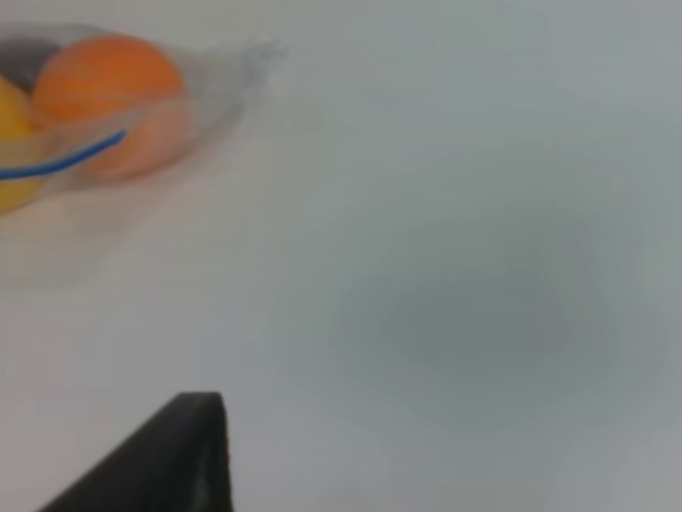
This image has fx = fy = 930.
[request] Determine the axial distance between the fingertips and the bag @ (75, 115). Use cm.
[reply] 37.2 cm or so.
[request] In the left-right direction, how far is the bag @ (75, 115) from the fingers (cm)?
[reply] I'd say 19.0 cm to the left.
